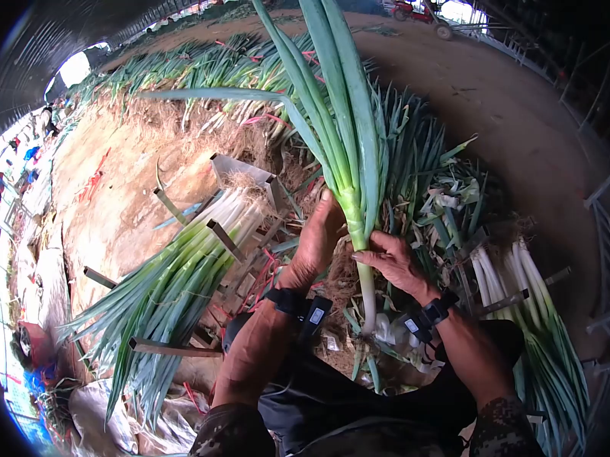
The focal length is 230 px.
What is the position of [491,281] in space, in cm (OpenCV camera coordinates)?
(60.2, 17.4, 56.6)

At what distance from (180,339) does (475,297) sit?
99.2 cm

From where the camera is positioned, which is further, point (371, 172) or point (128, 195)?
point (128, 195)

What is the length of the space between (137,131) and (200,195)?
1254 mm

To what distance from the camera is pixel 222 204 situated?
82.8cm

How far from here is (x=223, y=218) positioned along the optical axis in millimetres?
763

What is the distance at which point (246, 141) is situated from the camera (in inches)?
44.94

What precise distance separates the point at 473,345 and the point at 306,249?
0.978 feet

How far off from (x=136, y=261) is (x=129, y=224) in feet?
0.976

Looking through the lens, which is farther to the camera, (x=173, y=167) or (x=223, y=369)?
(x=173, y=167)

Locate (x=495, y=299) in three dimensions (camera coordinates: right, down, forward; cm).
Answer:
(60.7, 23.1, 53.9)

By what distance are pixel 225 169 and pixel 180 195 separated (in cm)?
51.3

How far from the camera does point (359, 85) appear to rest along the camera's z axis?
0.267m

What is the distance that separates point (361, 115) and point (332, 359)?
0.787 meters

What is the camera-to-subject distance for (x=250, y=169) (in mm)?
824

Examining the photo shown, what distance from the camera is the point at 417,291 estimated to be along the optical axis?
32.5cm

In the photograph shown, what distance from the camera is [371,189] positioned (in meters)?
0.336

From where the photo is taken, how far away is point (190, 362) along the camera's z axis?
0.757 meters

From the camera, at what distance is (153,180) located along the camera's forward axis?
1303 millimetres

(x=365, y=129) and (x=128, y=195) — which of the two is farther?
(x=128, y=195)

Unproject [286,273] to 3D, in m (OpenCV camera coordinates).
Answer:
(-0.030, 0.071, 0.363)
